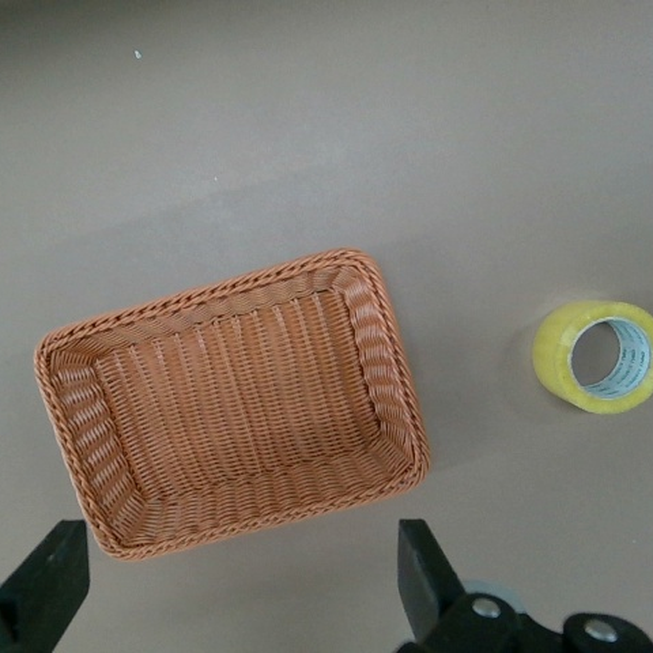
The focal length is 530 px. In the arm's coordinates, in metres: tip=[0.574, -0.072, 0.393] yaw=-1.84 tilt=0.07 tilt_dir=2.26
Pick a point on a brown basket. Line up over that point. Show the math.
Brown basket: pixel (241, 404)
Where the gripper would land: (282, 338)
Gap right in the image ≈ -0.045 m
Gap up in the image ≈ -0.070 m
Image right, in the arm's axes = (cos(yaw), sin(yaw)) = (cos(-1.84), sin(-1.84)) = (-0.266, -0.964)
Image up, in the arm's axes = (-sin(yaw), cos(yaw)) = (0.964, -0.266)
Move = gap right * image right + gap up * image up = -0.045 * (-0.266, -0.964) + (-0.070) * (0.964, -0.266) = (-0.056, 0.062) m
New position = tip + move = (0.574, -0.072) + (-0.056, 0.062) = (0.518, -0.010) m
Distance to move = sqrt((-0.056)^2 + 0.062^2) = 0.084 m
Lined up before the move (within 0.02 m)? 0.084 >= 0.02, so no
